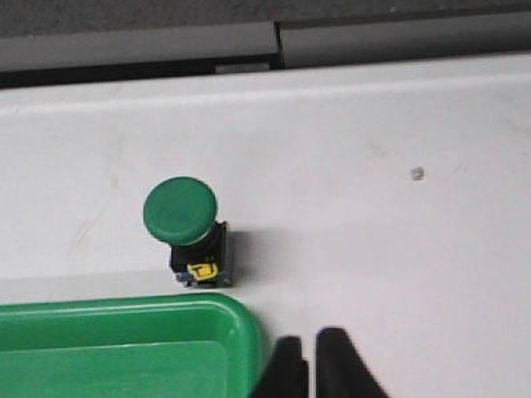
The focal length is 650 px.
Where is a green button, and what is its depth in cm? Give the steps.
Pixel: (181, 208)
Endpoints: (144, 210), (215, 210)
Size in the image = 215 - 144 = 71 px
Actual size ≈ 3.6 cm
Distance from the camera = focal length · actual size / size in the image = 650 · 3.6 / 71 = 33.0 cm
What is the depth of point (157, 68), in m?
0.478
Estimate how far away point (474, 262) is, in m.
0.391
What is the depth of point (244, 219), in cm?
41.4
